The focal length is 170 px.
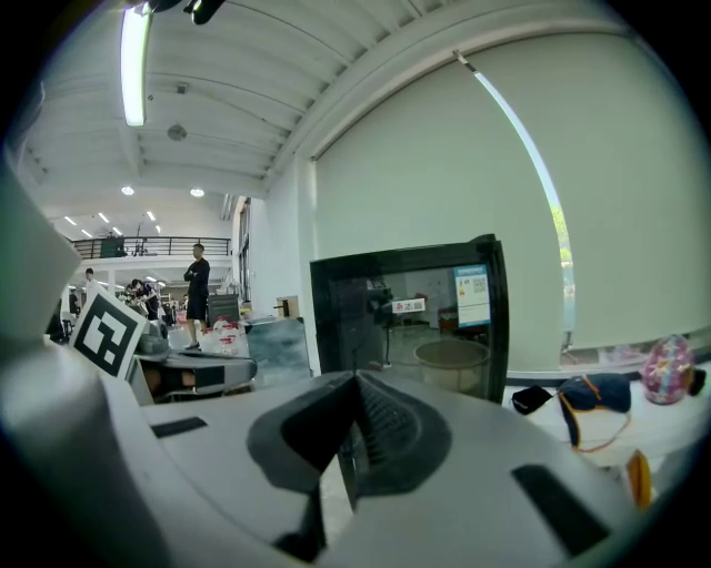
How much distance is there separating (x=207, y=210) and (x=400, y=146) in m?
7.41

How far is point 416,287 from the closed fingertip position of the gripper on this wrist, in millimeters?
224

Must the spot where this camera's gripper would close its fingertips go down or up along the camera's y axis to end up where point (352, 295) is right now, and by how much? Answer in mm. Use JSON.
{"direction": "up", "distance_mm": 35}

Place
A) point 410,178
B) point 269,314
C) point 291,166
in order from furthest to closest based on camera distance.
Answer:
point 269,314 > point 291,166 > point 410,178

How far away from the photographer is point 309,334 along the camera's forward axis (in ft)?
4.92

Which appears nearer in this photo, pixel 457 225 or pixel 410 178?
pixel 457 225

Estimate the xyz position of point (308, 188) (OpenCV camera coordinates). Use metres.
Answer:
(-0.517, -1.070, 1.634)

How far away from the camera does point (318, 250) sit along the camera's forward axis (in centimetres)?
165.8

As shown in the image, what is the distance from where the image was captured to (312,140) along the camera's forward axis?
1.45 meters

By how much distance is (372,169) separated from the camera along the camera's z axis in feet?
3.71

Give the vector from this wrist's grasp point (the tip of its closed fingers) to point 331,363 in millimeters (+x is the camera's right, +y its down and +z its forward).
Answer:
(-41, 101, 208)

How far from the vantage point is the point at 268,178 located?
2056 mm

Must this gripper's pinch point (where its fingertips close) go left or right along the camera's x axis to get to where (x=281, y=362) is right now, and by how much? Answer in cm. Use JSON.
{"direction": "left", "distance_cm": 61.9}

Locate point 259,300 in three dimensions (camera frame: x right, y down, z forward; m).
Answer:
(-1.686, 0.242, 2.692)

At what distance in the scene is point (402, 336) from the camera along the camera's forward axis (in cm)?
29.4

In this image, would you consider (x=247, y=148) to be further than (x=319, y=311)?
Yes

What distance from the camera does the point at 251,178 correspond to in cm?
211.2

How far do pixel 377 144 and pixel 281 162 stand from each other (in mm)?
1424

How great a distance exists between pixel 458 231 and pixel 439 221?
122 mm

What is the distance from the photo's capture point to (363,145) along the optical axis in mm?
1172

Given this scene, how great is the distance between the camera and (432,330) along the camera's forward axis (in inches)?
11.20

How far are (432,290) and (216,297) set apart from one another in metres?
2.91

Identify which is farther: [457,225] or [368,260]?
[457,225]

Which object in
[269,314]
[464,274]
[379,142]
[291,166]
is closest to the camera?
[464,274]

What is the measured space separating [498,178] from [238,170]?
2.98 metres

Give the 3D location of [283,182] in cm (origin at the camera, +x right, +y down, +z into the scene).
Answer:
(-91.3, -131.9, 183.2)

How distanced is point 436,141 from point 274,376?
2063 millimetres
